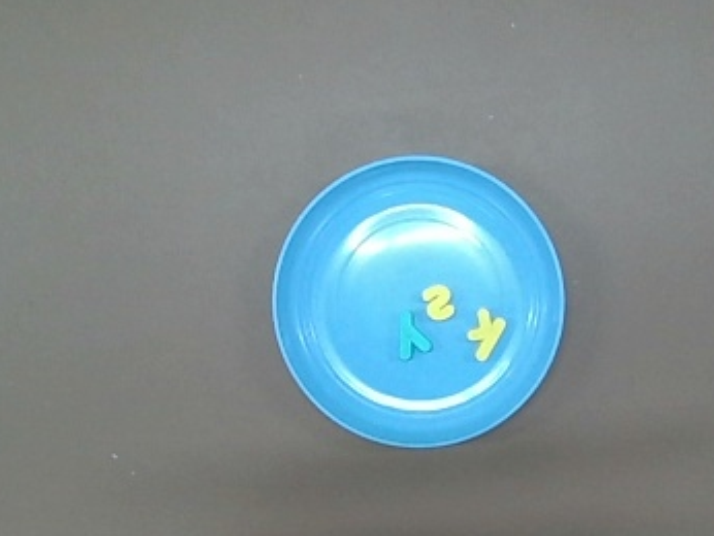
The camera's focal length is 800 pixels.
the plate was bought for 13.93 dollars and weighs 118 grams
how far is the blue plate at x=355, y=378 from the spot at pixel x=626, y=532 in real life
Tell me briefly. Looks like 22.5 cm.
From this vantage point, how far off is the spot at pixel x=626, y=532? Answer in a sentence. That's 54.6 cm.
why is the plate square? it isn't, it's round
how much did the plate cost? the plate cost 13.93 dollars.
How far does the spot at pixel x=585, y=394 lie from the point of view of this shot? Tell me briefly. Estimated at 55.2 cm.
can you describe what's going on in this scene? a round blue plate sits on a plain grey-brown surface, seen from above. there are three small letter- or number-shaped pieces on it, two yellow and one teal green. nothing else is around it apart from a few tiny specks on the surface.
From this vantage point, how far off is the blue plate at x=355, y=378? Tell me briefly. Somewhere near 56.0 cm.
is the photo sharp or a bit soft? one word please soft
